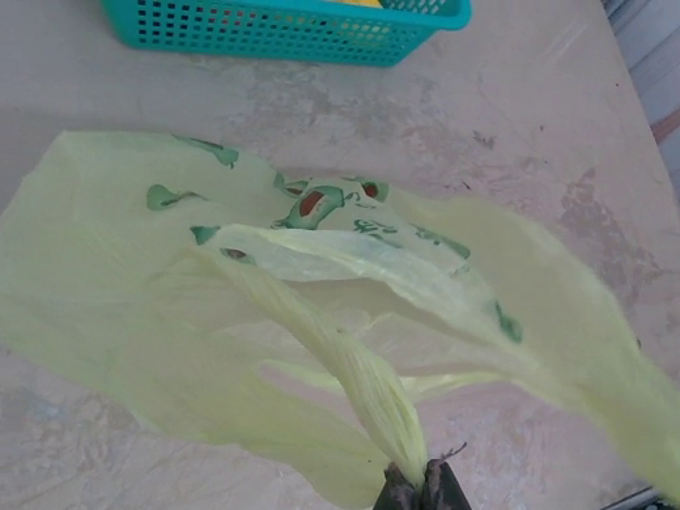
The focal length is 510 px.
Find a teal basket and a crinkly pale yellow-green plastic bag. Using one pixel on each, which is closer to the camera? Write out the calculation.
Teal basket: pixel (279, 29), depth ≈ 45.9 cm
Crinkly pale yellow-green plastic bag: pixel (195, 281), depth ≈ 38.0 cm
Comparison: 38.0 < 45.9
Closer: crinkly pale yellow-green plastic bag
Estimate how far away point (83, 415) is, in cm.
36.3
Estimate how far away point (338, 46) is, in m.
0.509
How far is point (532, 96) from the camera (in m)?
0.666
